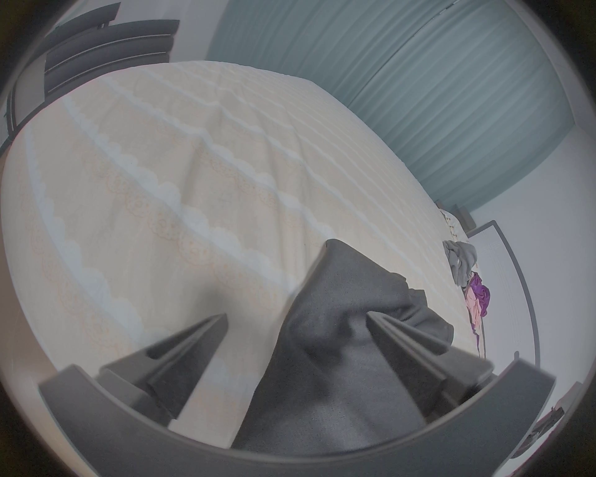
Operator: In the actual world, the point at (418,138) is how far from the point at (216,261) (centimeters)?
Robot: The Euclidean distance from the point at (418,138) to the point at (216,261) measures 172.6 centimetres.
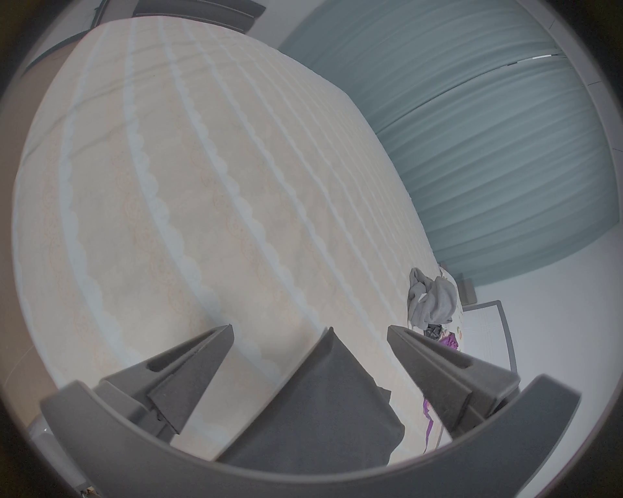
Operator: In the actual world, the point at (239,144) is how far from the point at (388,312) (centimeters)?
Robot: The Euclidean distance from the point at (239,144) to the point at (388,312) measures 39.6 centimetres.
